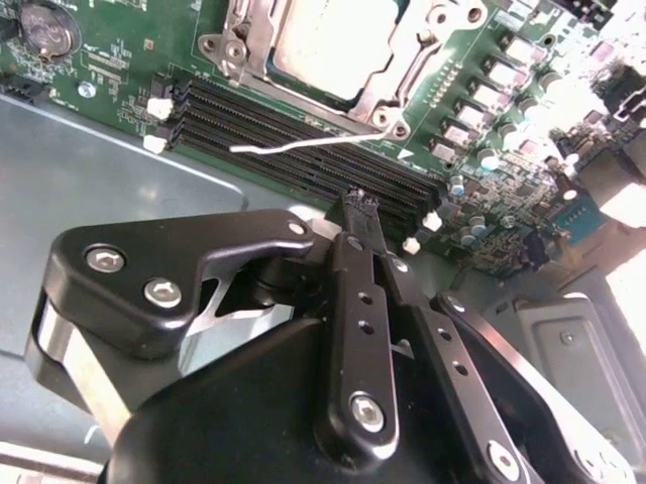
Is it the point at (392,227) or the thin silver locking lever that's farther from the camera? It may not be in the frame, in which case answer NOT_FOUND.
The point at (392,227).
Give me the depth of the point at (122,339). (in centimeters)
~6.7 cm.
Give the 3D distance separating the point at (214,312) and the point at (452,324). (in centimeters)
~6.0 cm.
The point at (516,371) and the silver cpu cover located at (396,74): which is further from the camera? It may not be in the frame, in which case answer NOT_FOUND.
The silver cpu cover located at (396,74).
